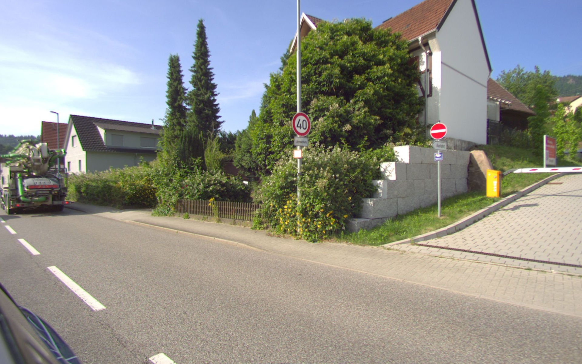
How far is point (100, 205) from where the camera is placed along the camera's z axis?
1990cm

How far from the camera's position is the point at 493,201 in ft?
29.5

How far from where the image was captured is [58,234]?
32.1 ft

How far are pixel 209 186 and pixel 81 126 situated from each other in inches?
1177

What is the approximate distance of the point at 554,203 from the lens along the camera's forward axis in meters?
8.61

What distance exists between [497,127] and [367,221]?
47.5 ft

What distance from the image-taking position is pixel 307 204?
24.7ft

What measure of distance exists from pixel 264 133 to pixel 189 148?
910 cm

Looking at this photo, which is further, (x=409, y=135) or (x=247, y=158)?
(x=247, y=158)

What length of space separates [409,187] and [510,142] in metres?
15.3

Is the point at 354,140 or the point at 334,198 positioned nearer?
the point at 334,198

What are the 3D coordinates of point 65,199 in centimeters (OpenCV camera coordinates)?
(-1187, 96, 1628)

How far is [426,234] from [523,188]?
6422 mm

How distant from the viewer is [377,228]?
7.75 meters

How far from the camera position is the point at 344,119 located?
10972 mm

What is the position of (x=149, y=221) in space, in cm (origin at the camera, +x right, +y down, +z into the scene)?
(-539, 156, 1193)

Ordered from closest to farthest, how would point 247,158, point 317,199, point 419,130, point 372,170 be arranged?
point 317,199 < point 372,170 < point 419,130 < point 247,158

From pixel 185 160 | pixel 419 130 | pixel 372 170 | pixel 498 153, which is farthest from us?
pixel 185 160

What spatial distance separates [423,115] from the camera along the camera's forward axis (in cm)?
1311

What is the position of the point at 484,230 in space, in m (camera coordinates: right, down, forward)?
(4.61, 1.12, 7.03)

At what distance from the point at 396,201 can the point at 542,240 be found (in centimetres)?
324

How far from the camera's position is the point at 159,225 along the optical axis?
1067 centimetres

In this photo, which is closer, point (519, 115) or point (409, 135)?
point (409, 135)
